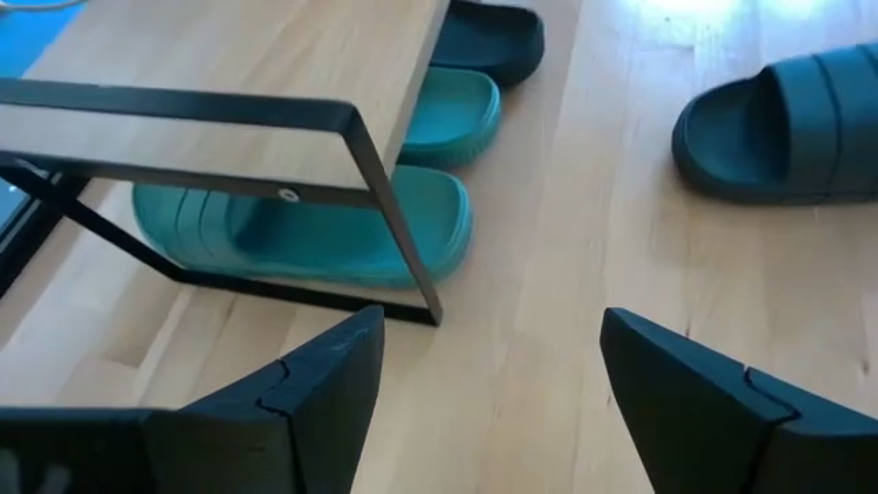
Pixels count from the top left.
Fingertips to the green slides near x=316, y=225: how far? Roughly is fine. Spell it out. two hundred eighteen millimetres
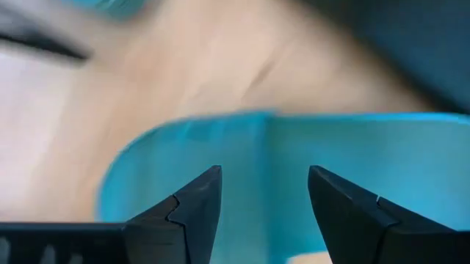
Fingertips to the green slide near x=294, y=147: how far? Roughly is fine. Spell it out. sixty-three millimetres
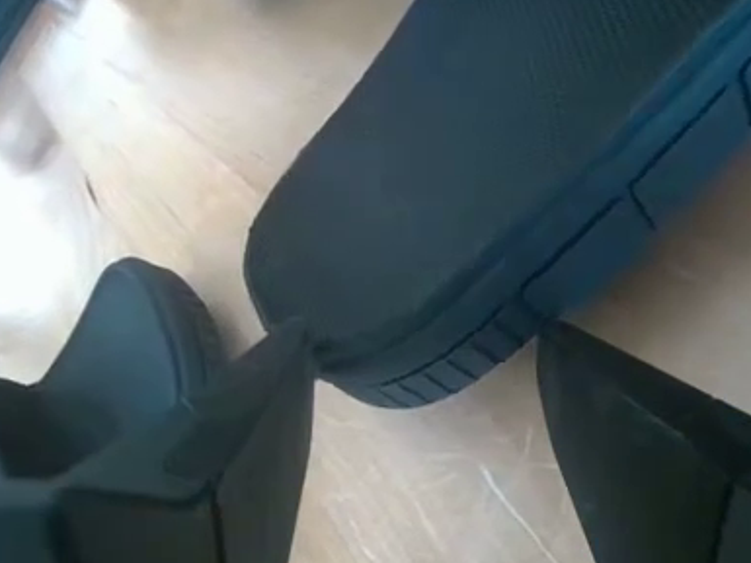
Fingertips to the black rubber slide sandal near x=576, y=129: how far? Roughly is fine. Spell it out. forty-four millimetres
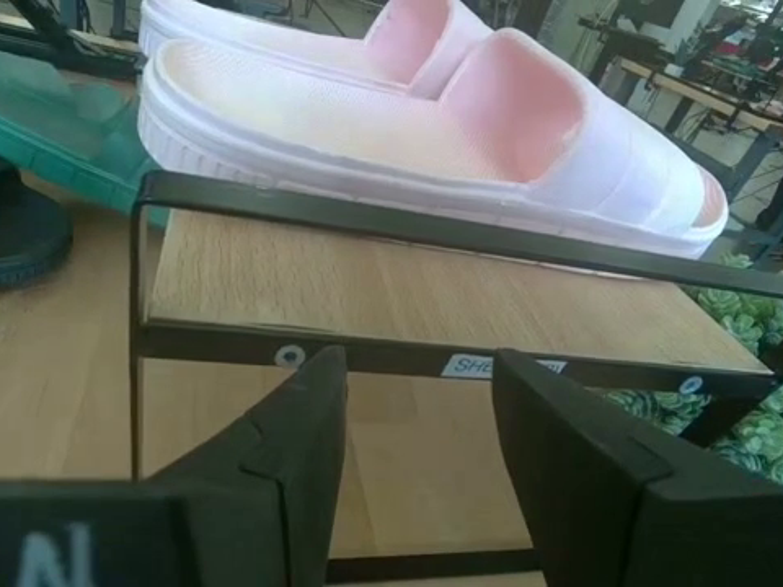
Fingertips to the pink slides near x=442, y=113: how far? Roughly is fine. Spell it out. one hundred fifty-seven millimetres
